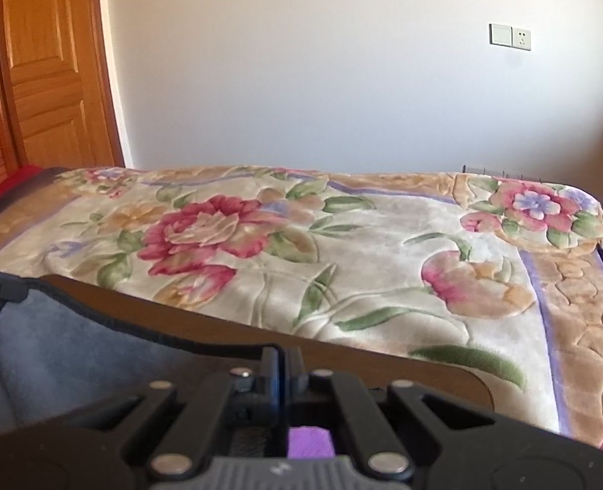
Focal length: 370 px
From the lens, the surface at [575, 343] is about 338 mm away.
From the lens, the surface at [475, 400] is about 287 mm away.
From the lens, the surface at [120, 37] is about 1588 mm away.
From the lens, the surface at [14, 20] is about 1043 mm away.
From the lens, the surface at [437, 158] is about 1413 mm away.
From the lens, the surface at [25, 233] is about 657 mm away.
